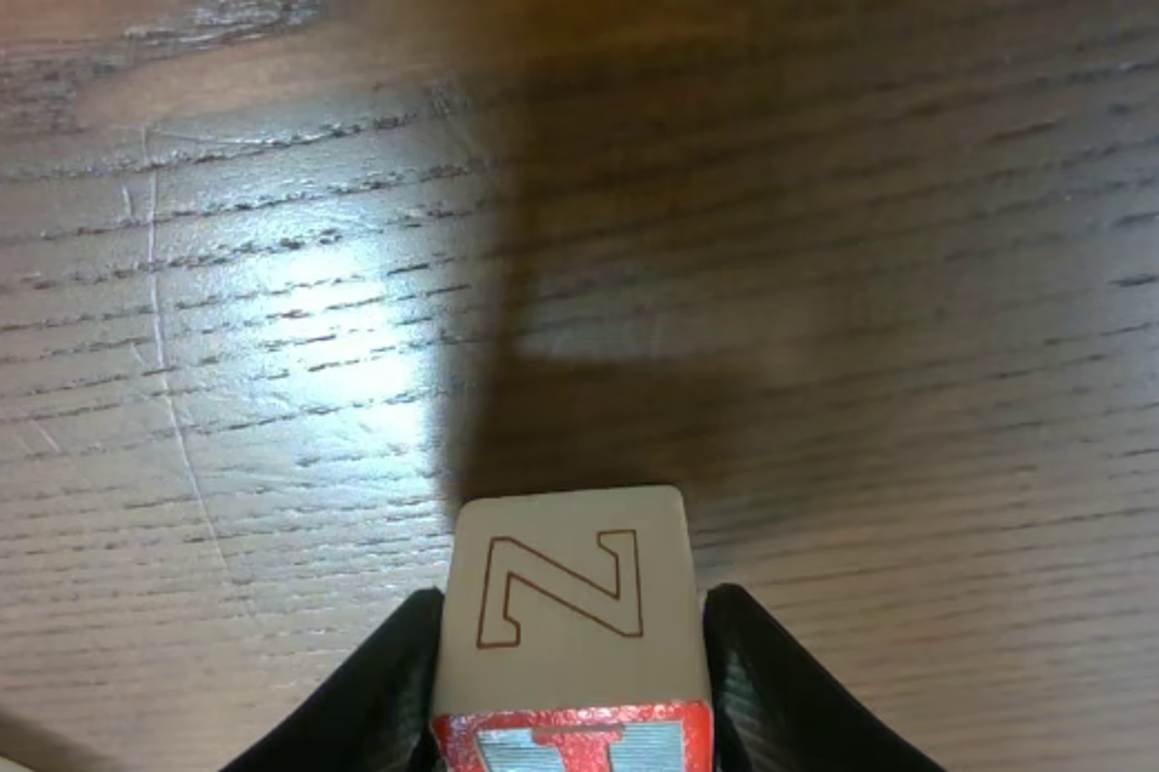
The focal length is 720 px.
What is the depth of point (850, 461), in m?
0.092
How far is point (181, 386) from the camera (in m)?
0.085
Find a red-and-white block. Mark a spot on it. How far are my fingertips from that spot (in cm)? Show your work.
Where the fingertips would meet: pixel (565, 642), depth ≈ 9.5 cm
Red-and-white block: pixel (570, 701), depth ≈ 7.7 cm
Ahead = object depth - fingertip depth = 7.7 - 9.5 = -1.8 cm
Right of the fingertips ≈ 0.1 cm
Down from the fingertips ≈ 0.0 cm
Straight-line distance = sqrt(ahead^2 + right^2 + down^2) = sqrt((-1.8)^2 + 0.1^2 + 0.0^2) = 1.8 cm
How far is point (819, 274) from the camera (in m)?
0.075
